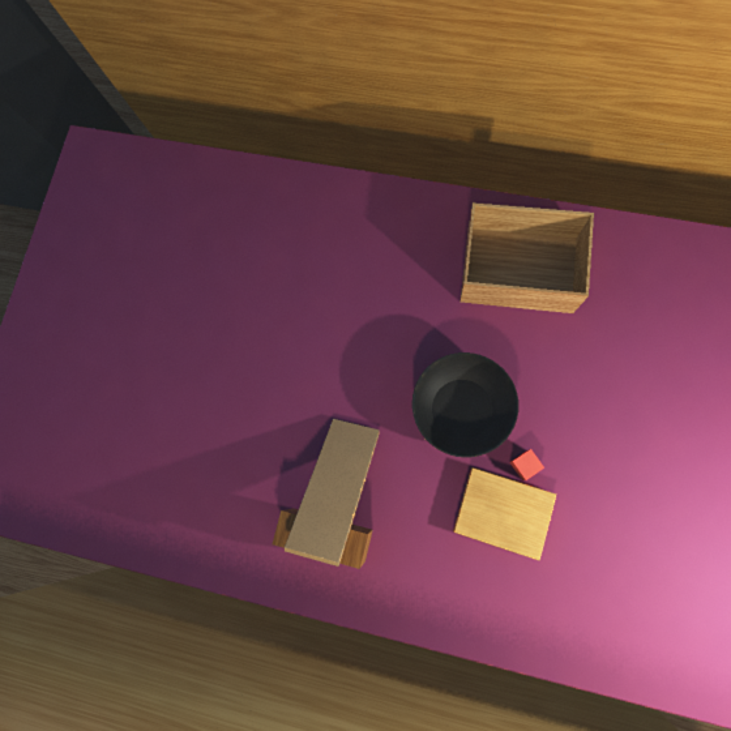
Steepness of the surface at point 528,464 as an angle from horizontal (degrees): 1
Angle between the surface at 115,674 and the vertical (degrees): 0
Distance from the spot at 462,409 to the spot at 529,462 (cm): 12.3
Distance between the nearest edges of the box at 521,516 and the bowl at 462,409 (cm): 1.9
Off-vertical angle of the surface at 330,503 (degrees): 59
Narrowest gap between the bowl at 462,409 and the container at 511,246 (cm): 9.4
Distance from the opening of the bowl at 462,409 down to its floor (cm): 5.6
